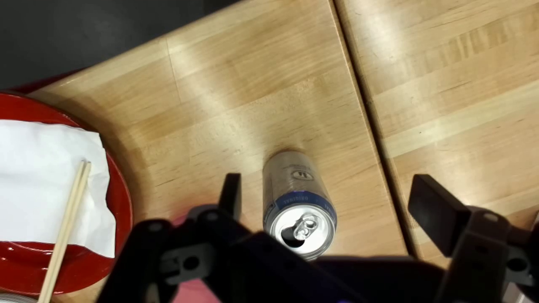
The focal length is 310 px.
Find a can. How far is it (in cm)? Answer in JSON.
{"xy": [300, 215], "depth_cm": 25.8}
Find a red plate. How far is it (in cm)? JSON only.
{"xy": [25, 256], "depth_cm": 39.2}
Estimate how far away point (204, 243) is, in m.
0.11
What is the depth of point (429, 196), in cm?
14.1
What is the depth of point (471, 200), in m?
0.38
